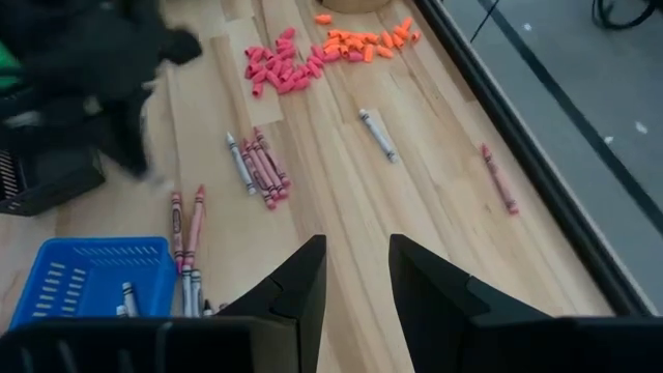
Input: Output the position of the magenta crayon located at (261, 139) minus the position of the fingertips, along camera axes x right, y up, z backward, in m.
Output: (-0.091, 0.079, -0.299)
